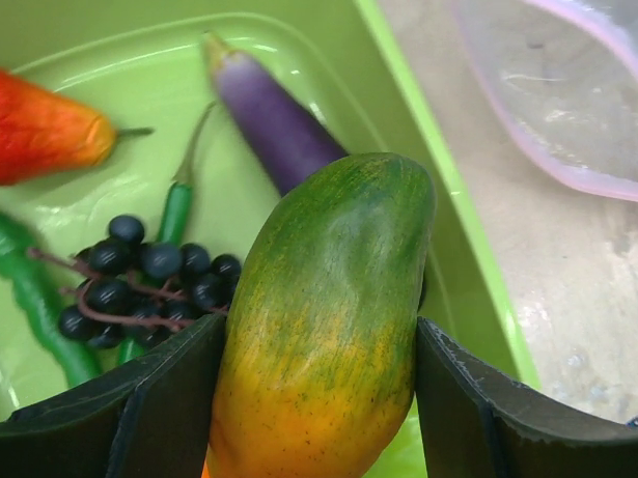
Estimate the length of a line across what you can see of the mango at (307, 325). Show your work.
Real span ≈ 5.4 cm
Endpoints: (228, 316), (414, 338)
Span in the image = sqrt((414 - 228)^2 + (338 - 316)^2) = 187 px
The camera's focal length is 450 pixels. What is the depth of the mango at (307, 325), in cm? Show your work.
Depth = focal length * real span / span in the image = 450 * 5.4 / 187 = 13.0 cm
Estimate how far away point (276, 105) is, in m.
0.24
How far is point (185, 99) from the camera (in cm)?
27.3
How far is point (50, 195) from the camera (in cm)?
25.8
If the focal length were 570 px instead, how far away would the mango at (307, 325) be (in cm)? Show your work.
Depth = focal length * real span / span in the image = 570 * 5.4 / 187 = 16.5 cm
